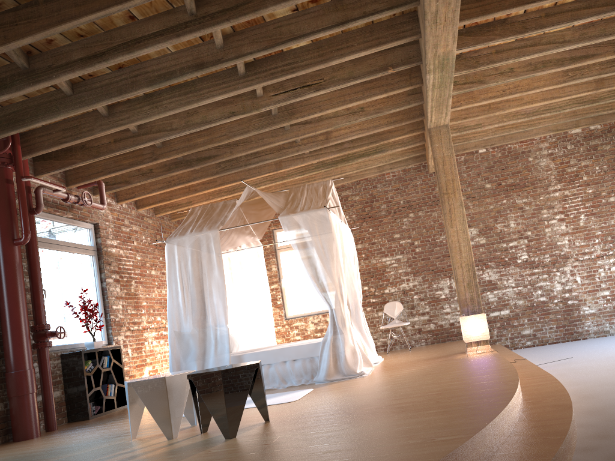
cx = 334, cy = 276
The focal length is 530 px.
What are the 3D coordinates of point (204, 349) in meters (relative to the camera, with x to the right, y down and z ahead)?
(-1.65, 0.94, 6.78)

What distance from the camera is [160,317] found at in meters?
9.10

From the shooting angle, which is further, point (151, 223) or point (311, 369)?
point (151, 223)

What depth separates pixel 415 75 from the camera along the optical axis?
643 cm

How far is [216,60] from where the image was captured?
16.4 ft

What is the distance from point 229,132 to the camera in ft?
22.4

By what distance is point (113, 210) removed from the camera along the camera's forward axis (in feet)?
27.0

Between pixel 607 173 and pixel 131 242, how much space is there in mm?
8226

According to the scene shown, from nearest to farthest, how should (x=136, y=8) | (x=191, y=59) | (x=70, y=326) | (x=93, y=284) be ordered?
(x=136, y=8) < (x=191, y=59) < (x=70, y=326) < (x=93, y=284)

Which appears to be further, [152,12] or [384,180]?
[384,180]

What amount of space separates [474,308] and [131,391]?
4451 mm

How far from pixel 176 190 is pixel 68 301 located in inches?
106

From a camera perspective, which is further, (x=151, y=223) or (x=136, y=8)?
(x=151, y=223)

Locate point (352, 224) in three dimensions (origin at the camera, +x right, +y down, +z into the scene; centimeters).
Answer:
(35, -99, 1011)

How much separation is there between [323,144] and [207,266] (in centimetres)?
254

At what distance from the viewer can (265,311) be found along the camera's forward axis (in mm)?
8551

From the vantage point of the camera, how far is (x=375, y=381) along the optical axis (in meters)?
5.66

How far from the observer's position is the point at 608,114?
932cm

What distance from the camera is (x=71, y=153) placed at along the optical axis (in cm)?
657

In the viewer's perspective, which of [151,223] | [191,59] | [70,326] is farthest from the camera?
[151,223]

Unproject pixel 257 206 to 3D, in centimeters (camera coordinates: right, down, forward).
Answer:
(-115, -104, 796)

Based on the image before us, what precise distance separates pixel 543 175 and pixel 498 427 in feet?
24.7

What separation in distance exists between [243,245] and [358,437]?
19.4 feet
